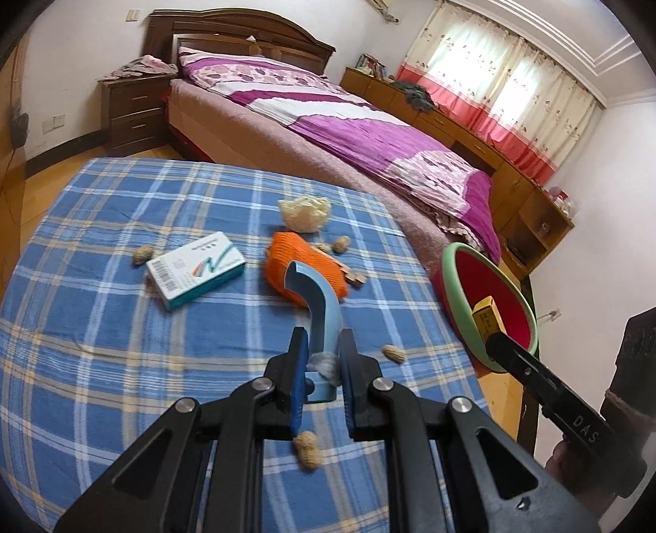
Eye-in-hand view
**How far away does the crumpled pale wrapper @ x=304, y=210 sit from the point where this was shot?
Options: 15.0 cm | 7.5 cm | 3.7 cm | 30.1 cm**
30.1 cm

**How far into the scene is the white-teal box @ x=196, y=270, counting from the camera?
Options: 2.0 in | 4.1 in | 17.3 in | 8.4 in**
8.4 in

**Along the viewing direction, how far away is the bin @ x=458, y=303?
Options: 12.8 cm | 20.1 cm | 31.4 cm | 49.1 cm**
31.4 cm

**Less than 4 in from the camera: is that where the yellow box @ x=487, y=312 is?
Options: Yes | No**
No

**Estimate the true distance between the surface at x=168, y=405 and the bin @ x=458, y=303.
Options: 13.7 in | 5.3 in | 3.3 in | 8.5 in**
13.7 in

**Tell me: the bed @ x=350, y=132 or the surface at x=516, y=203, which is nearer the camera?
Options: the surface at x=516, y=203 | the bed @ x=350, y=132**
the bed @ x=350, y=132

